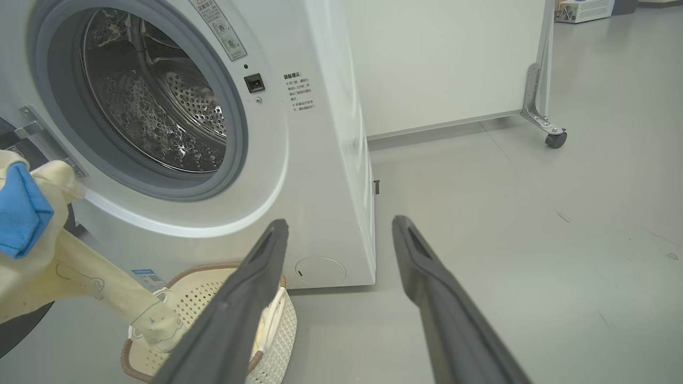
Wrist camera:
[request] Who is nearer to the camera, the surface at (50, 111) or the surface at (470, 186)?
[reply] surface at (50, 111)
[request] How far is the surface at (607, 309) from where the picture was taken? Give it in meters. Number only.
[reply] 0.451
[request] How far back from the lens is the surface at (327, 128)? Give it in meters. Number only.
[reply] 0.358
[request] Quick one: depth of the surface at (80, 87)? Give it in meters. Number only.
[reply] 0.427
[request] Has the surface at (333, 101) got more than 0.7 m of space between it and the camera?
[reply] No.
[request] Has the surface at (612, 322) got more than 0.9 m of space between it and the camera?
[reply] No.
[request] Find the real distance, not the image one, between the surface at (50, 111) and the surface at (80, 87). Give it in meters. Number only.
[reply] 0.060
